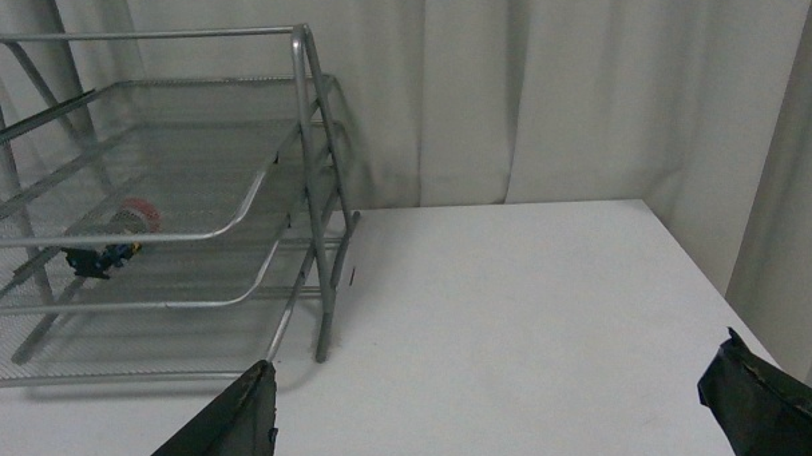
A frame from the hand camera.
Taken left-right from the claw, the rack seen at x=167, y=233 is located 7.4 in to the left.
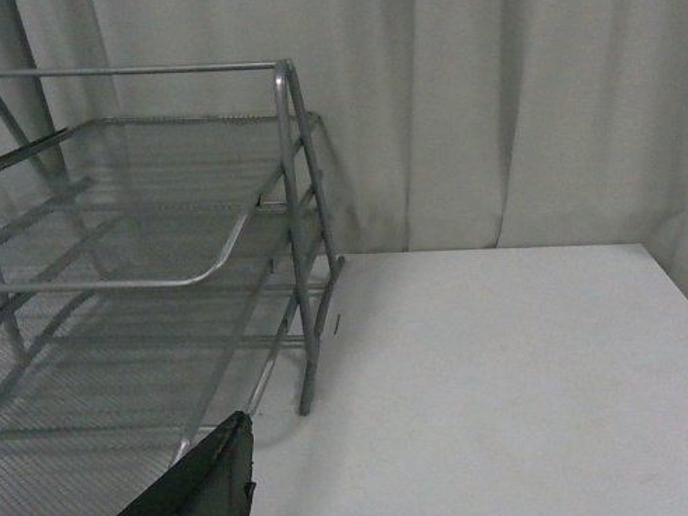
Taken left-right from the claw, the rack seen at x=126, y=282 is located 7.5 in to the left.
